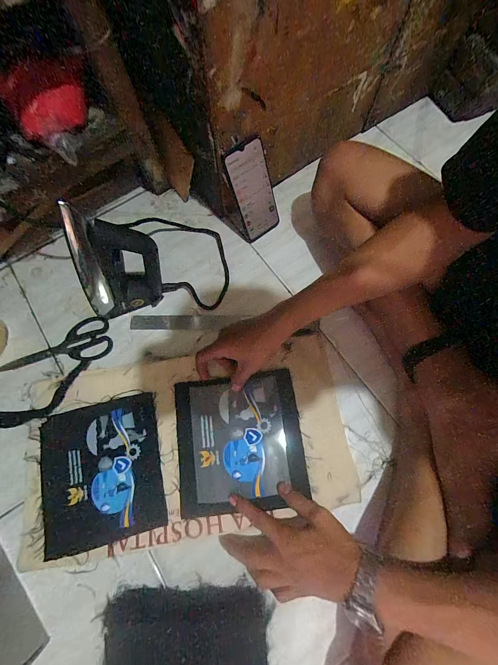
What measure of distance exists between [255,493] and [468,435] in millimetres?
278

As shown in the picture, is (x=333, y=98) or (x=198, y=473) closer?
(x=198, y=473)

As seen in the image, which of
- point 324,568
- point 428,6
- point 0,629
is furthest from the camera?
point 428,6

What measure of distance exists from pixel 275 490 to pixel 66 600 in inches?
11.88

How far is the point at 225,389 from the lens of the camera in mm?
430

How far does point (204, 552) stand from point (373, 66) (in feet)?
2.527

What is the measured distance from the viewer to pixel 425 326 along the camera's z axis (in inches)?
15.39

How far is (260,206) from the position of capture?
49.6 centimetres

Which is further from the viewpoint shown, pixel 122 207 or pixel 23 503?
pixel 122 207

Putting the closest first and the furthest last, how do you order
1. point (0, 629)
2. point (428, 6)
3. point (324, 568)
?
point (324, 568), point (0, 629), point (428, 6)

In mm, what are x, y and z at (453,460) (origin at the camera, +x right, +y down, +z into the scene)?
(251, 156, 355)

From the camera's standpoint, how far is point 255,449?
1.333ft

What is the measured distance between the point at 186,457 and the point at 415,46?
742mm

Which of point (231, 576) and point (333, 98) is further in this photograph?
point (333, 98)

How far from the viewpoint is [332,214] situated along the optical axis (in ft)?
1.462

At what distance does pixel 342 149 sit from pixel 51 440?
585 millimetres

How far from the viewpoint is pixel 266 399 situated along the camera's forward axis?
42.6 centimetres

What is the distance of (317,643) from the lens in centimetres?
35.3

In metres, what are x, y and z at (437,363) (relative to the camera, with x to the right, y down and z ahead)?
(0.253, 0.042, 0.388)

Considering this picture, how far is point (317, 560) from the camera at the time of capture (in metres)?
0.314

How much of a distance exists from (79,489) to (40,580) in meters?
0.118

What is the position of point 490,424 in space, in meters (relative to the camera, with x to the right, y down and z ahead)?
(0.289, 0.110, 0.347)

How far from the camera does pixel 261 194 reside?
48.5cm
